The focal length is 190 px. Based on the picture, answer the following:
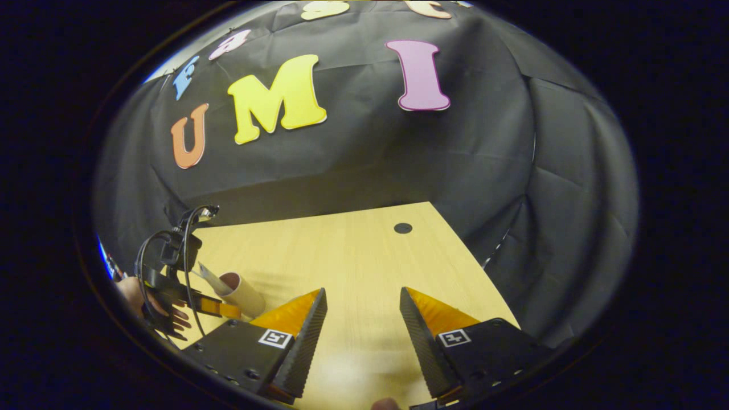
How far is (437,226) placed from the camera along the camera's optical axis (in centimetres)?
50.6

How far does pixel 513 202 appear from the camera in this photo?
2.024 ft

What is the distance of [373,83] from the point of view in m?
0.38

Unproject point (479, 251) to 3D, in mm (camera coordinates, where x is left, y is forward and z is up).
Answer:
(-584, 794, -162)

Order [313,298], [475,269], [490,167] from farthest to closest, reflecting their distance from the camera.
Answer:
[490,167], [475,269], [313,298]

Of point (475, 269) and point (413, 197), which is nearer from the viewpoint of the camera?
point (475, 269)

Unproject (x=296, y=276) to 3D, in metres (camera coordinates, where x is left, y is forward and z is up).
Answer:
(0.153, 0.405, -0.141)

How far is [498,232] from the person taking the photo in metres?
0.72

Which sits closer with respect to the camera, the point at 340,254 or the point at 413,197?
the point at 340,254

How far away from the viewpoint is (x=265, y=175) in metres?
0.55

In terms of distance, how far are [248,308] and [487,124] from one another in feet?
2.83

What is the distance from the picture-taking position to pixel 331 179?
0.57 metres

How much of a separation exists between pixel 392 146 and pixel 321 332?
0.56 meters

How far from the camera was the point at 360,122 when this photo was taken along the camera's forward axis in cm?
46.0

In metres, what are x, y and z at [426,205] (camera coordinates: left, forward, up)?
(-0.222, 0.612, 0.067)

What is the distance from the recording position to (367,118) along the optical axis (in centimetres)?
45.3

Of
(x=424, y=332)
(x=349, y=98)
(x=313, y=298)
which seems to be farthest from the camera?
(x=349, y=98)

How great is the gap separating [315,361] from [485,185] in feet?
2.52

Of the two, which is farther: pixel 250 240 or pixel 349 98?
pixel 250 240

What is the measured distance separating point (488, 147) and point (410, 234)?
443 millimetres

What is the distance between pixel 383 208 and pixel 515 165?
0.56 metres

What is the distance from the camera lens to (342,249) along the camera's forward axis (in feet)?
1.56

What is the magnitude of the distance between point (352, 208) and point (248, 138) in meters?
0.45
